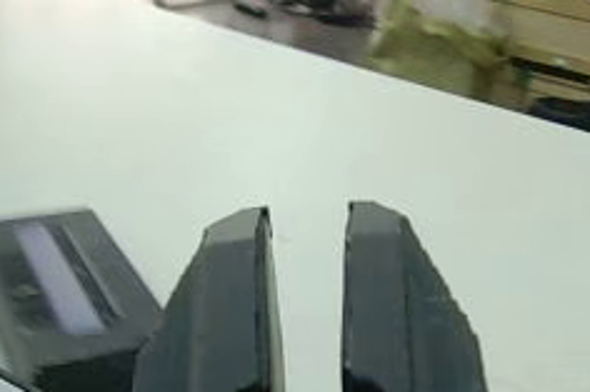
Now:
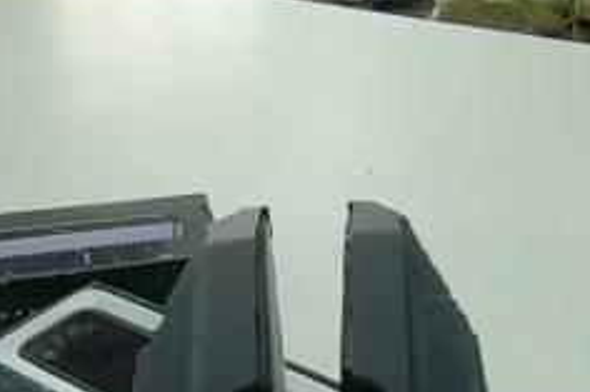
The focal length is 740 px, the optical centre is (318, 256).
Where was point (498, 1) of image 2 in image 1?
[437, 33]
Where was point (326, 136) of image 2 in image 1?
[247, 192]
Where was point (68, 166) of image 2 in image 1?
out of view
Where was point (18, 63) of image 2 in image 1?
out of view
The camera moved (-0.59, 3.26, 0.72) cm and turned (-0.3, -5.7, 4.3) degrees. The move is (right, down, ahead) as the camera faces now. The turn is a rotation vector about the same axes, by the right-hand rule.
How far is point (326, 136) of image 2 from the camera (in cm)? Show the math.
In image 1: (247, 192)
Lens distortion: small
Corrected for the turn = (247, 192) rotated by (0.3, 5.7, -4.3) degrees = (316, 191)
Disparity in y = 191 - 136 = 55 px
Pixels from centre = 191 - 256 = -65 px
Depth = (focal length * move down - pixels from centre * move ahead) / disparity = (740 * 3.26 - (-65) * 0.72) / 55 = (2412.4 - (-46.8)) / 55 = 2459.2 / 55 = 44.7 cm
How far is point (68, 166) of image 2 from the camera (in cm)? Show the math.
In image 1: out of view, so can't triangulate
Depth: about 39.6 cm
